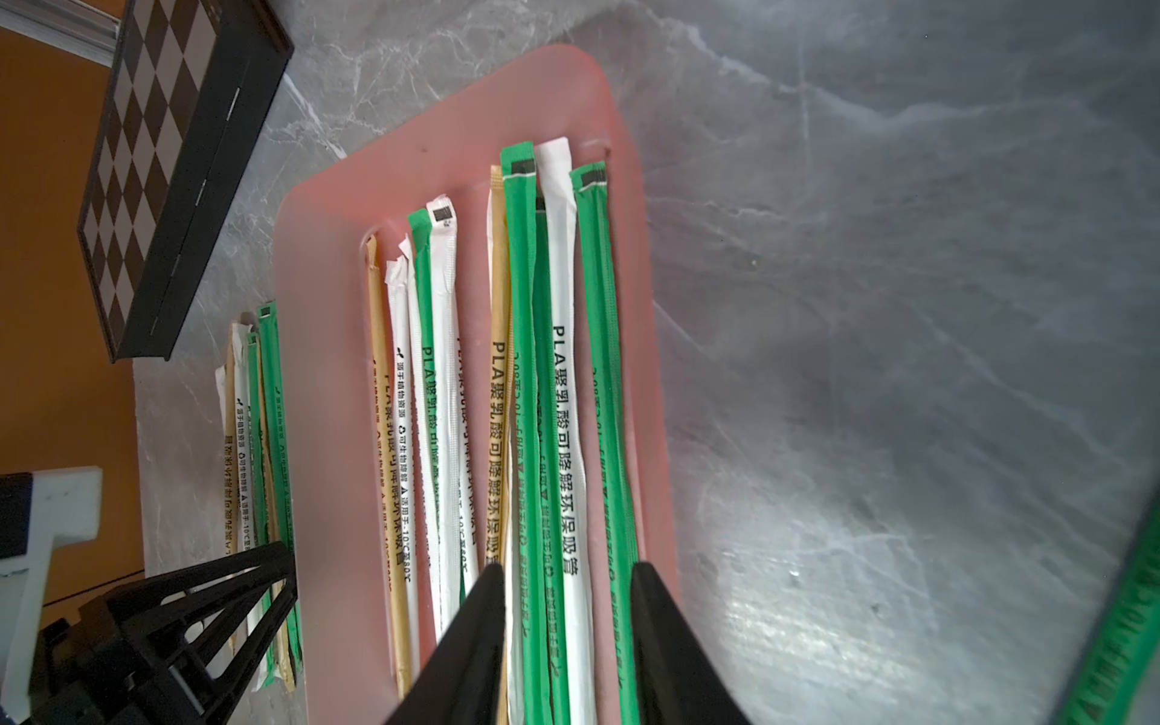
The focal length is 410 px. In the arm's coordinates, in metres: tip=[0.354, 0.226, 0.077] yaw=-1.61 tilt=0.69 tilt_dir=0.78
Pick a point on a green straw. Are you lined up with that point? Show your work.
Green straw: pixel (589, 182)
Where the gripper would land if lowered straight down: (658, 502)
Gap right in the image ~ -0.026 m
Gap up in the image ~ 0.111 m
Image right, in the arm's axes = (cos(yaw), sin(yaw)) = (cos(-1.61), sin(-1.61)) = (-0.039, -0.999)
Image up, in the arm's axes = (-sin(yaw), cos(yaw)) = (0.999, -0.039)
Move = gap right * image right + gap up * image up = -0.026 * (-0.039, -0.999) + 0.111 * (0.999, -0.039) = (0.112, 0.022) m
Goal = tip + move = (0.354, 0.226) + (0.112, 0.022) = (0.466, 0.248) m
Length of the move = sqrt(0.112**2 + 0.022**2) = 0.114 m
Lined up (within 0.02 m)? 0.114 >= 0.02, so no
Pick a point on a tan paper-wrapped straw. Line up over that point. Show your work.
Tan paper-wrapped straw: pixel (380, 358)
Where the gripper would land if lowered straight down: (658, 502)
Gap right in the image ~ -0.149 m
Gap up in the image ~ 0.047 m
Image right, in the arm's axes = (cos(yaw), sin(yaw)) = (cos(-1.61), sin(-1.61)) = (-0.039, -0.999)
Image up, in the arm's axes = (-sin(yaw), cos(yaw)) = (0.999, -0.039)
Move = gap right * image right + gap up * image up = -0.149 * (-0.039, -0.999) + 0.047 * (0.999, -0.039) = (0.053, 0.147) m
Goal = tip + move = (0.354, 0.226) + (0.053, 0.147) = (0.407, 0.373) m
Length of the move = sqrt(0.053**2 + 0.147**2) = 0.156 m
Lined up before moving (within 0.02 m)? 0.156 >= 0.02, so no
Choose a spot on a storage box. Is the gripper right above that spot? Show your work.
Storage box: pixel (203, 54)
Where the gripper would land if lowered straight down: (658, 502)
Gap right in the image ~ -0.277 m
Gap up in the image ~ 0.220 m
Image right, in the arm's axes = (cos(yaw), sin(yaw)) = (cos(-1.61), sin(-1.61)) = (-0.039, -0.999)
Image up, in the arm's axes = (-sin(yaw), cos(yaw)) = (0.999, -0.039)
Move = gap right * image right + gap up * image up = -0.277 * (-0.039, -0.999) + 0.220 * (0.999, -0.039) = (0.231, 0.268) m
Goal = tip + move = (0.354, 0.226) + (0.231, 0.268) = (0.585, 0.494) m
Length of the move = sqrt(0.231**2 + 0.268**2) = 0.354 m
Lined up (within 0.02 m)? 0.354 >= 0.02, so no
